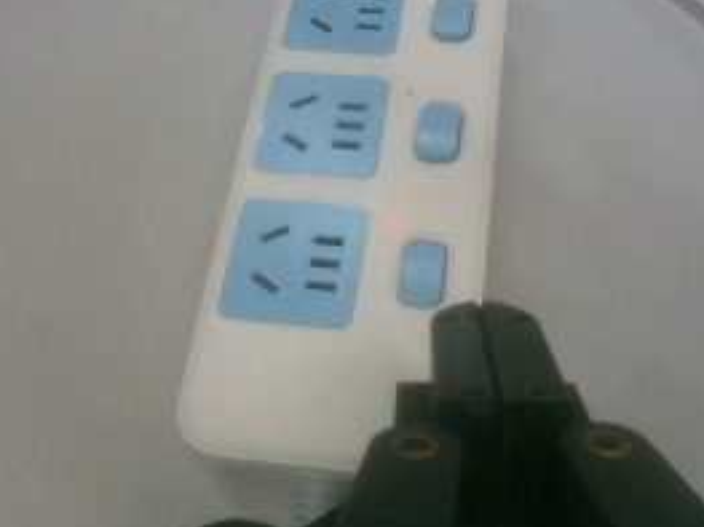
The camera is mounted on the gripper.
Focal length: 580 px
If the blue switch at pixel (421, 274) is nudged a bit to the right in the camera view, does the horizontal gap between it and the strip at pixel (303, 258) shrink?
no
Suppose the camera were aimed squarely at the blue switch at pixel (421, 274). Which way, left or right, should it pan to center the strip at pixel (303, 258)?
left
